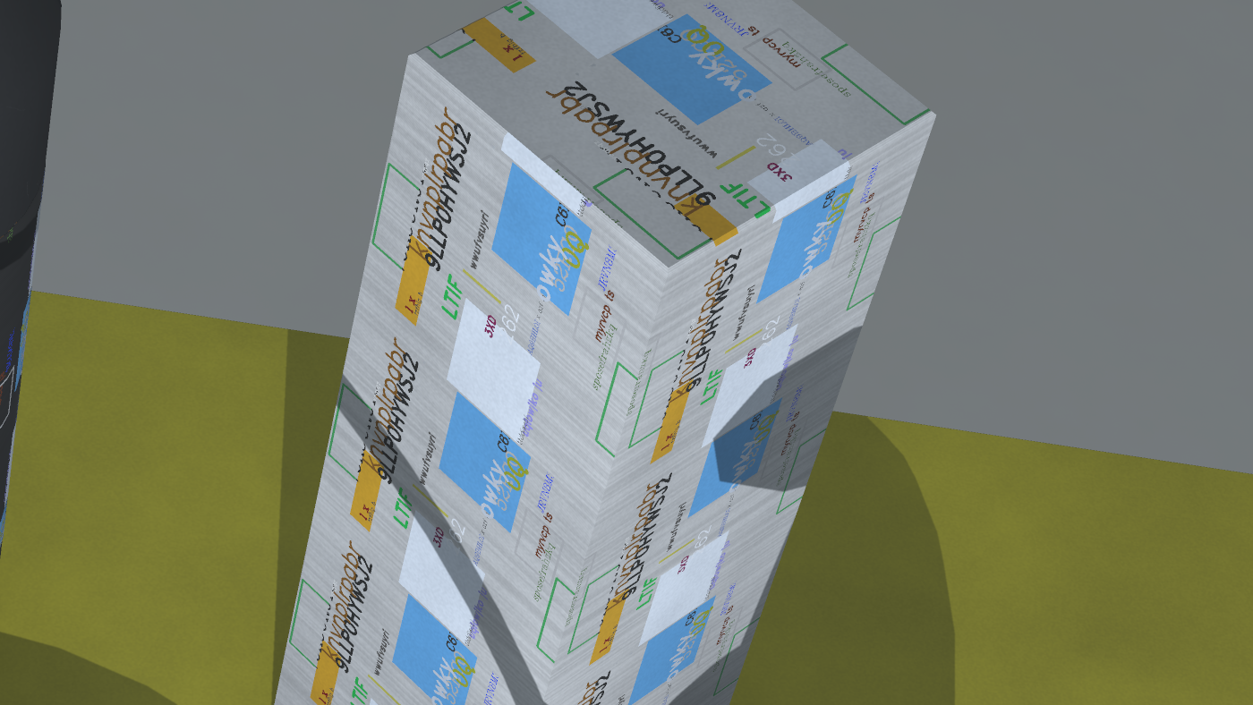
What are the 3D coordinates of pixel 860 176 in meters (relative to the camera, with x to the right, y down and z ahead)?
(0.043, -0.032, 0.678)

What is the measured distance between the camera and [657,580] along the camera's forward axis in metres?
0.733

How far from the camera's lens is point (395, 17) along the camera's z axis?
2.014 meters

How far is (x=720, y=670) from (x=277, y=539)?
117 millimetres

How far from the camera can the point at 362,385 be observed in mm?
726

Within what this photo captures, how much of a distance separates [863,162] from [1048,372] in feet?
4.144

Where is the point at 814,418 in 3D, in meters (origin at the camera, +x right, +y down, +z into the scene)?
(0.038, 0.013, 0.739)

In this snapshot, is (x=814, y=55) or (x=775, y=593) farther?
(x=775, y=593)

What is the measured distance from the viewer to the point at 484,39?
674 millimetres

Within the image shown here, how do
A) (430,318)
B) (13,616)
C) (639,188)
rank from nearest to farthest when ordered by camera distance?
(639,188) < (430,318) < (13,616)

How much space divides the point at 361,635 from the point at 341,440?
5.0cm

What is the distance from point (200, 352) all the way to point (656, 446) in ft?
0.731

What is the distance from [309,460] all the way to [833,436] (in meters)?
0.132

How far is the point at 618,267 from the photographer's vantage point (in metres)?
0.651

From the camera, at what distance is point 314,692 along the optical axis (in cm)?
79.2

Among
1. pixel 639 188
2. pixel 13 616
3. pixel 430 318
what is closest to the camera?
pixel 639 188

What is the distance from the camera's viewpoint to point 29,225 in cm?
69.9

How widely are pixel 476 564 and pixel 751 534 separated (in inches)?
2.50

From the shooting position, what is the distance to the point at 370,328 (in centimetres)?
71.5

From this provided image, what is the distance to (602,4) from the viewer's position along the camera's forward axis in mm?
687

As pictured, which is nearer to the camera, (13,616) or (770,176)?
(770,176)

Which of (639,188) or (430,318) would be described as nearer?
(639,188)

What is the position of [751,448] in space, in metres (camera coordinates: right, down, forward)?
(0.025, 0.019, 0.725)
